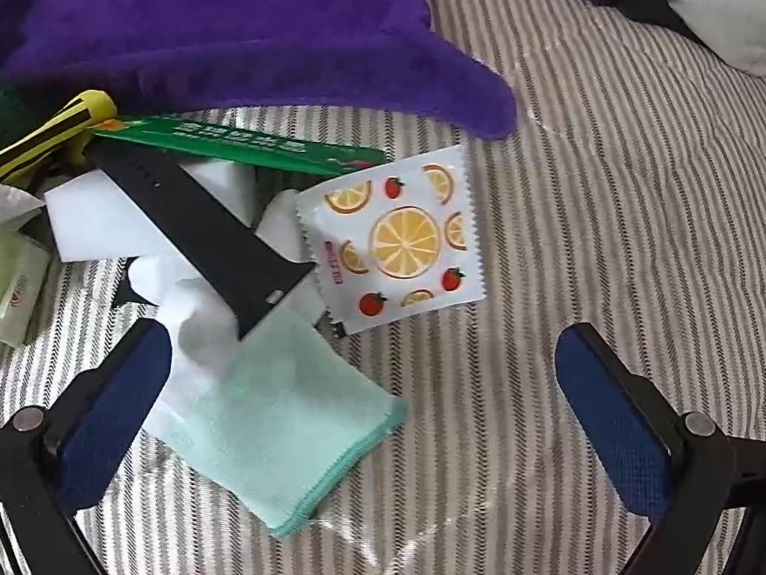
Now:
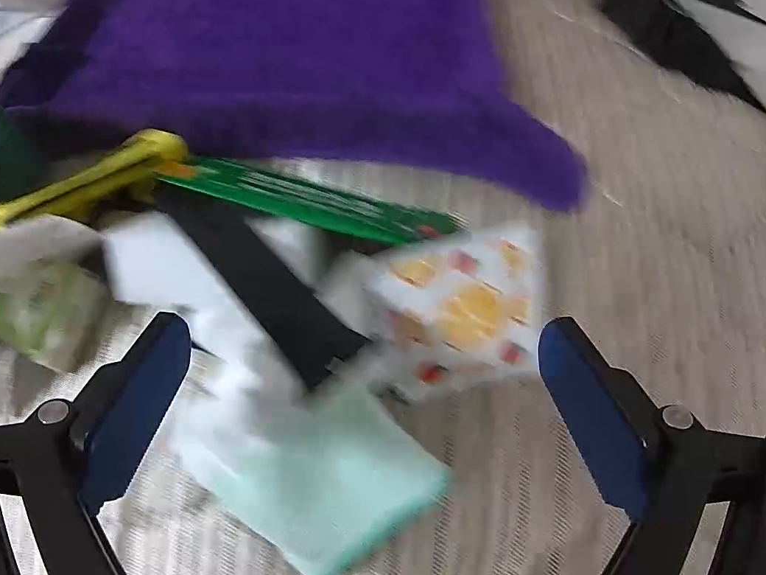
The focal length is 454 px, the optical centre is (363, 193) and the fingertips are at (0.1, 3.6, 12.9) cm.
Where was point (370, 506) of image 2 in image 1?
[325, 447]
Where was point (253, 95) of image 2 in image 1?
[183, 51]
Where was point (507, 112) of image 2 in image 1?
[433, 47]
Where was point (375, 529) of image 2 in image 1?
[333, 471]
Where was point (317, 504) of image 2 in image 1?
[273, 450]
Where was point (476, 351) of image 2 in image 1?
[415, 278]
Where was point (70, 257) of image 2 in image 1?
[15, 226]
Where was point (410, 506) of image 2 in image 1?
[365, 444]
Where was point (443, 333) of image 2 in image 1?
[380, 262]
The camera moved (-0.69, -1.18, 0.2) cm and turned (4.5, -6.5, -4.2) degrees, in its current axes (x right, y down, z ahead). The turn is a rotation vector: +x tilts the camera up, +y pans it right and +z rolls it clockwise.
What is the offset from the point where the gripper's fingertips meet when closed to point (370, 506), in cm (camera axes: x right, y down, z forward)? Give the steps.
Same point in image 1: (325, 447)
Lens distortion: too large to triangulate
Depth by eye ≈ 12.1 cm
Right of the camera ≈ 0.2 cm
Down from the camera ≈ 10.0 cm
Offset = (right, down, depth) - fingertips = (0.2, 10.0, 12.1) - (0.1, 3.6, 12.9) = (0.1, 6.4, -0.8) cm
Between the fingers? no
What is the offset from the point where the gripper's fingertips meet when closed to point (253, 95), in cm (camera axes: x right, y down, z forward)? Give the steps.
Same point in image 1: (183, 51)
Lens distortion: too large to triangulate
Depth by eye ≈ 20.9 cm
Right of the camera ≈ -5.3 cm
Down from the camera ≈ -4.7 cm
Offset = (right, down, depth) - fingertips = (-5.3, -4.7, 20.9) - (0.1, 3.6, 12.9) = (-5.4, -8.3, 8.0) cm
Between the fingers? no
